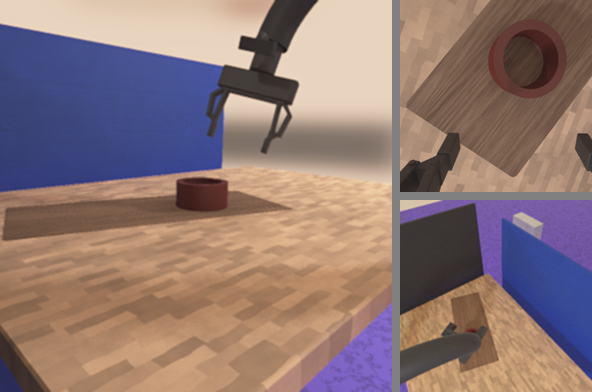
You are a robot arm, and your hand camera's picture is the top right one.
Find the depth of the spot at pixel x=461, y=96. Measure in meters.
0.273 meters.

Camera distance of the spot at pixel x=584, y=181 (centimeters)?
33.1 centimeters.

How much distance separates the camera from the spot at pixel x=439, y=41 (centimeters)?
25.9 centimeters.

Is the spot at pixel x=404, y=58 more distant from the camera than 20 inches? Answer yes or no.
No.

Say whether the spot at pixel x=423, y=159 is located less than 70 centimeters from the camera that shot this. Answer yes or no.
Yes.

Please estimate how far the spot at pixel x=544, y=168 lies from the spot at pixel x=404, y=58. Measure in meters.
0.276 meters.

